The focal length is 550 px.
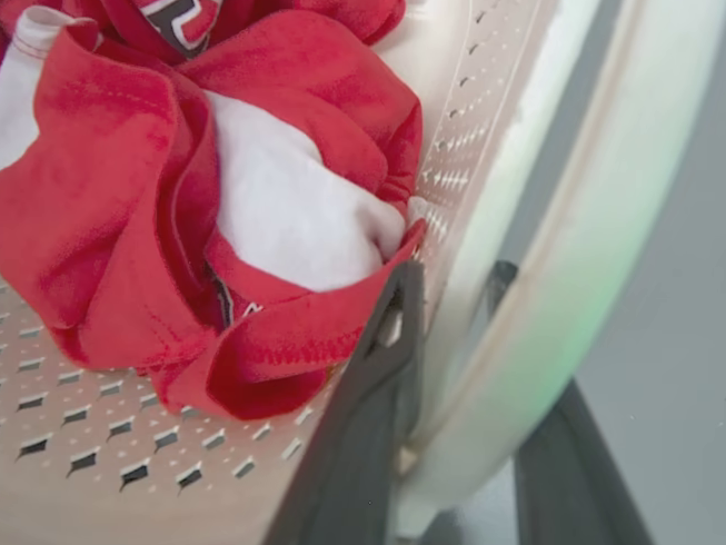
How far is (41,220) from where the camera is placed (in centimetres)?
16.3

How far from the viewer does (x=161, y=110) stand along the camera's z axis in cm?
15.3

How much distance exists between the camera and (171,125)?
15.0cm

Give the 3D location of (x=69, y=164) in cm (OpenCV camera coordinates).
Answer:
(-8.0, -3.0, 16.0)

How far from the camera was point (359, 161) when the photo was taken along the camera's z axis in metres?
0.179

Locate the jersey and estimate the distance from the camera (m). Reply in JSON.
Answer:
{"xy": [115, 161], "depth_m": 0.156}

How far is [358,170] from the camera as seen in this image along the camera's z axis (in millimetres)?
179

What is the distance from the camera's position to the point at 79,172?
159 mm

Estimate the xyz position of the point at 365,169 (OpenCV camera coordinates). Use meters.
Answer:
(0.001, -0.034, 0.181)

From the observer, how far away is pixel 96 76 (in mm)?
154

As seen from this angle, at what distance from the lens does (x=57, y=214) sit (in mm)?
161
